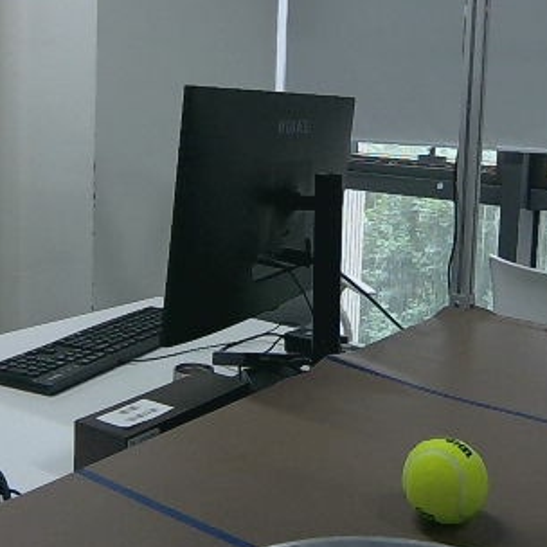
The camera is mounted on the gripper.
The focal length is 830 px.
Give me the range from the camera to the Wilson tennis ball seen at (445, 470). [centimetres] The depth of the Wilson tennis ball seen at (445, 470) is 65.6cm.
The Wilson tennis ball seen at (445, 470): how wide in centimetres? The real-world width of the Wilson tennis ball seen at (445, 470) is close to 6.7cm.
